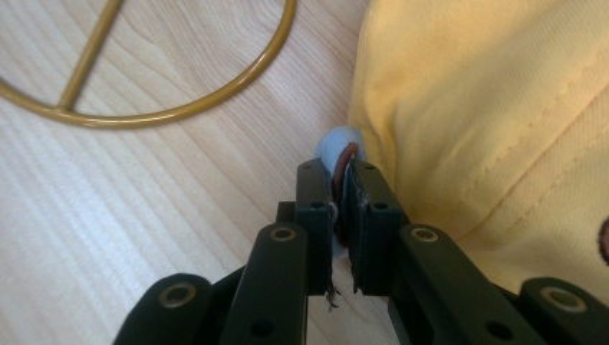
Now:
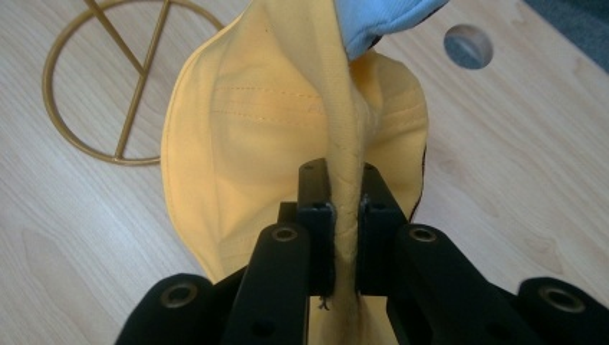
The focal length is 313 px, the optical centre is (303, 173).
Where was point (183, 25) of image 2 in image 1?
out of view
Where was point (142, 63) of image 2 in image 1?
out of view
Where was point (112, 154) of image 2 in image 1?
[53, 103]
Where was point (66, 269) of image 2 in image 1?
out of view
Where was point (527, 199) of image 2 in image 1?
out of view
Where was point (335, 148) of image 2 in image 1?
moved
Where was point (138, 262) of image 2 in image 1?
[81, 317]
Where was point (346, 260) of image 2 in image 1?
moved
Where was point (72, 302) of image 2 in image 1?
out of view
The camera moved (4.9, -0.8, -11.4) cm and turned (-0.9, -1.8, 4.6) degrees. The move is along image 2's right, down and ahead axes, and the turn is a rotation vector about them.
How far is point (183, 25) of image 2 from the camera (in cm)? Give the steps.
Match in image 1: out of view, so can't triangulate
Estimated depth ≈ 27.9 cm
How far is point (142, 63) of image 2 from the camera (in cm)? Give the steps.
Match in image 1: out of view, so can't triangulate
Estimated depth ≈ 26.8 cm
